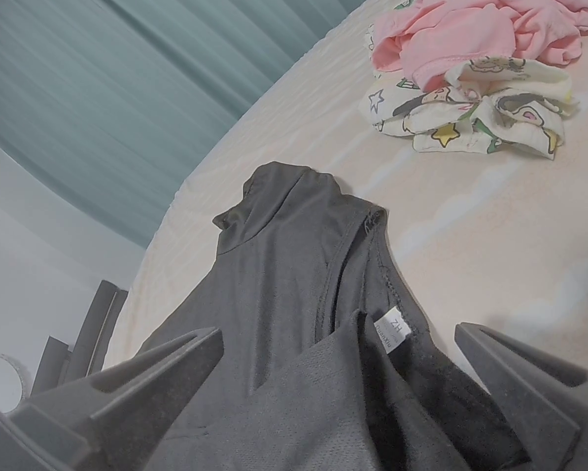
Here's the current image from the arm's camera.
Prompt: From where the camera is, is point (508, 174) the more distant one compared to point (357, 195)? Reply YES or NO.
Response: NO

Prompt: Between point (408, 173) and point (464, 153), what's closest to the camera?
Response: point (464, 153)

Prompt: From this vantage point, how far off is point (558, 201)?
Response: 88 mm

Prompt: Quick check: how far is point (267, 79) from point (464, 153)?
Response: 1489 mm

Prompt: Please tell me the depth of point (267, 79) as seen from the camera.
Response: 1338 mm

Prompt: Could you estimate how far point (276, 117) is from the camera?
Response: 605 mm

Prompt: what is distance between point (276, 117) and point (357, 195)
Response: 478 mm

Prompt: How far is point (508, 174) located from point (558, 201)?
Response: 36 mm

